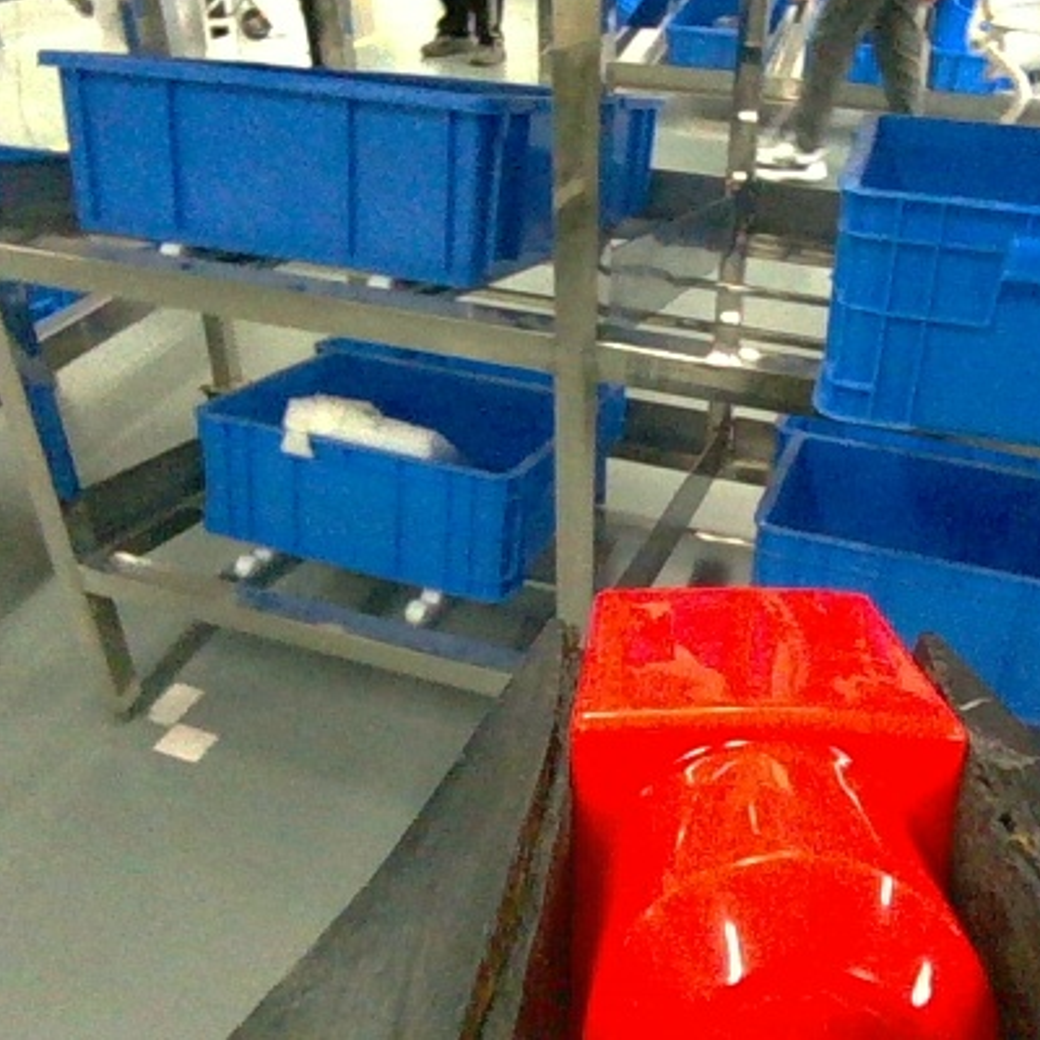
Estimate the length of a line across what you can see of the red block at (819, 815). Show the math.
Actual size ≈ 2.8 cm
Edge pixels: (578, 815), (952, 815)
Apparent size = 952 - 578 = 374 px
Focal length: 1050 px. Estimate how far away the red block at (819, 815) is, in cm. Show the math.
Depth = focal length × actual size / apparent size = 1050 × 2.8 / 374 = 7.9 cm
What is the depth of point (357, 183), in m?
0.96
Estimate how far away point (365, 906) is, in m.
0.07
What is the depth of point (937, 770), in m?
0.08
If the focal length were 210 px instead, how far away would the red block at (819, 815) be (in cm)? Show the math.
Depth = focal length × actual size / apparent size = 210 × 2.8 / 374 = 1.6 cm
